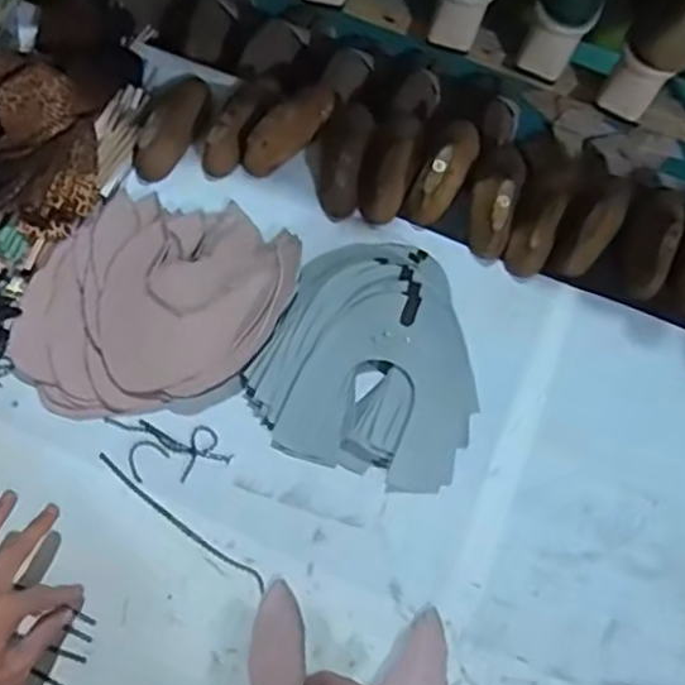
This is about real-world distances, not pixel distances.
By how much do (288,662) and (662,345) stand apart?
1.549ft

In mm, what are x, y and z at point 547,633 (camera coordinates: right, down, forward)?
(171, 245, 646)

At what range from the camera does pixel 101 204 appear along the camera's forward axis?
2.471 ft

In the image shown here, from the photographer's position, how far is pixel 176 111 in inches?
31.79

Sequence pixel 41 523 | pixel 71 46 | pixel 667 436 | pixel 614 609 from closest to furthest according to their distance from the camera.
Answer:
pixel 41 523 → pixel 614 609 → pixel 667 436 → pixel 71 46

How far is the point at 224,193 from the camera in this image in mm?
799

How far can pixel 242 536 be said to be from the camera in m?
0.66

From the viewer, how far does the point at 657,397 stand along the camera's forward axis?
75.0 cm

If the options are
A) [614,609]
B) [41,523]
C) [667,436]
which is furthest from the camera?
[667,436]

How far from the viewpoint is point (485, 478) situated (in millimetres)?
694

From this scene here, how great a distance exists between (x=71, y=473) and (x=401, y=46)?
763 mm

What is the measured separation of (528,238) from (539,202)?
0.05m

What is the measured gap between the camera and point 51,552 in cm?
63.0

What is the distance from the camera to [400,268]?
69.0 centimetres

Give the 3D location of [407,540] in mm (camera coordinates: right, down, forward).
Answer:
(56, 174, 668)

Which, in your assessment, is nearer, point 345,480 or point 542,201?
point 345,480

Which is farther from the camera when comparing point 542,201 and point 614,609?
point 542,201

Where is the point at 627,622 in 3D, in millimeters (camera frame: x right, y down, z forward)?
(241, 238, 660)

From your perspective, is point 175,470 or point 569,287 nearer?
point 175,470

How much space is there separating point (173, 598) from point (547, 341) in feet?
1.41

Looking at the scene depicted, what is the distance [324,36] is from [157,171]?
40.0 cm

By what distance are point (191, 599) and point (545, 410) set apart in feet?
1.21

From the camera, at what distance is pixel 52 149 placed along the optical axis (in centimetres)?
71.7
